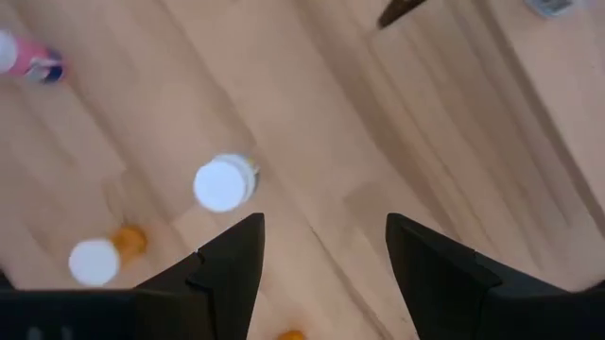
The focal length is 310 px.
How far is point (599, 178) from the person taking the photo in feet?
0.662

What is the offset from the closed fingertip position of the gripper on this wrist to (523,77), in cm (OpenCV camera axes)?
(13.6, -8.1, 9.0)

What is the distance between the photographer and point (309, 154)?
0.346 metres

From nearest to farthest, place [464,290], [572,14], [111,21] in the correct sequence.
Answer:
[464,290]
[572,14]
[111,21]

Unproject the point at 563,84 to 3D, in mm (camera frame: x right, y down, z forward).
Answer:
(169, -57, 195)

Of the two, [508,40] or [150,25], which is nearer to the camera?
[508,40]

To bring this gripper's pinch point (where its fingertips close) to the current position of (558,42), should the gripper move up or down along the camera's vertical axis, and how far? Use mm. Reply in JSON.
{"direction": "up", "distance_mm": 101}

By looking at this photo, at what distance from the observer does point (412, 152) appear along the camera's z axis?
0.347m

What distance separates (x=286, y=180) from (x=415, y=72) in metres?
0.187

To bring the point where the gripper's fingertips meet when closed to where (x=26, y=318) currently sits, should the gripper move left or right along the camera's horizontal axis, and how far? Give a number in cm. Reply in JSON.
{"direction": "left", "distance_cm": 4.2}

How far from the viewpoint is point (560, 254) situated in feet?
1.193

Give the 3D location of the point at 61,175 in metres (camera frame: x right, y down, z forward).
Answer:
(-0.272, 0.002, 0.346)

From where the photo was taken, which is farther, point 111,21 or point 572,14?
point 111,21

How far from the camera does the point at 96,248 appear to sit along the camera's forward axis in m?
0.287

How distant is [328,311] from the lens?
36.6 centimetres

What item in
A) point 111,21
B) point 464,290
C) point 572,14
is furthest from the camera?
point 111,21

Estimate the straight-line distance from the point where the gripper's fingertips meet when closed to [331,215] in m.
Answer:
0.248

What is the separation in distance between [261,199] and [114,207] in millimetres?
169

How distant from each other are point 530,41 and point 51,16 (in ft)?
1.460

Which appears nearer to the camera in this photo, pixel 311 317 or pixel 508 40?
pixel 508 40

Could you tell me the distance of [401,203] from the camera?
13.90 inches

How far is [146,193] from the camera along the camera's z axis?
0.349m

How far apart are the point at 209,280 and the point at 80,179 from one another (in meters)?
0.369

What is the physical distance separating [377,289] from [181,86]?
1.067 feet

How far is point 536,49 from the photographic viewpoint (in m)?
0.192

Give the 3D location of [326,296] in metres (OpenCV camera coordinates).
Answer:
(0.032, 0.146, 0.364)

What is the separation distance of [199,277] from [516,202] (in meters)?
0.402
